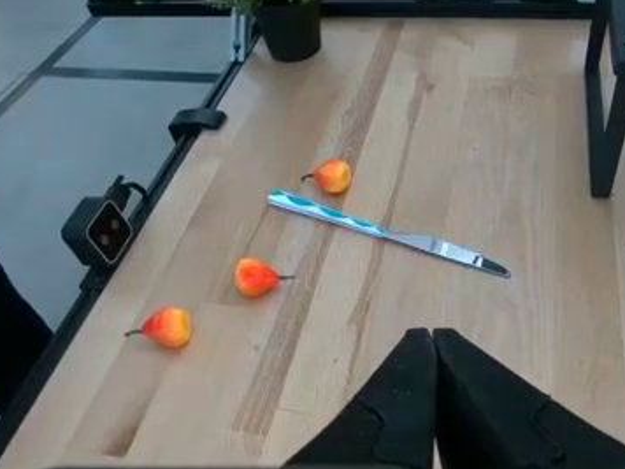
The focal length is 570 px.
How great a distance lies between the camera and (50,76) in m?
2.551

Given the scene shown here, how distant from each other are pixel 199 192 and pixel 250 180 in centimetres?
5.1

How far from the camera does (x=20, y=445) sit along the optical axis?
420mm

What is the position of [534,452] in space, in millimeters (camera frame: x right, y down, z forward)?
(24, 23, 57)

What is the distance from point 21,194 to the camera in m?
2.017

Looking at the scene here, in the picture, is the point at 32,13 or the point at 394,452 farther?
the point at 32,13

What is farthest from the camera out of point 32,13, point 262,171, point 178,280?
point 32,13

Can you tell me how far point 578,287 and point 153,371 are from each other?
0.331m

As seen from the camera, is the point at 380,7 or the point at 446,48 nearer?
the point at 446,48

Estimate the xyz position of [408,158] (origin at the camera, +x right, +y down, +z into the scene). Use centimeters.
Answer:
(9.5, -7.3, 54.9)

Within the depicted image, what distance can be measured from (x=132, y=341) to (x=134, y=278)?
0.219 ft

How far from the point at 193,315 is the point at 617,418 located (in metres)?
0.322

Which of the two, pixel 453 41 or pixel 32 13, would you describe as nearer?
pixel 453 41

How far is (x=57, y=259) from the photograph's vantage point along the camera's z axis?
69.36 inches

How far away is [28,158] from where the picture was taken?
2.147 meters

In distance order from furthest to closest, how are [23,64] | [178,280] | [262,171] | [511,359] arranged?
[23,64] → [262,171] → [178,280] → [511,359]

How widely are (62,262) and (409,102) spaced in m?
1.426

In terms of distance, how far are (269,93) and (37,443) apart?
423 mm

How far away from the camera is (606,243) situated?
0.438 meters

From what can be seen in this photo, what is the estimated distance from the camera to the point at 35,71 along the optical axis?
2.593 metres

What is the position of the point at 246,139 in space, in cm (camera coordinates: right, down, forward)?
(-6.7, -10.0, 61.3)

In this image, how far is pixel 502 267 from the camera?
1.446 feet

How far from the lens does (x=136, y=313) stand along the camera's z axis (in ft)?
1.578
